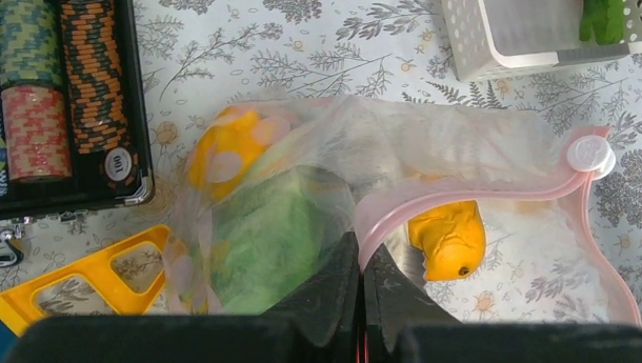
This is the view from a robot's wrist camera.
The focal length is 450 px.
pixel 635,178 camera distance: 46.8 cm
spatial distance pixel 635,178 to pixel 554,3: 21.5 cm
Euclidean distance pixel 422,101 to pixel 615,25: 21.2 cm
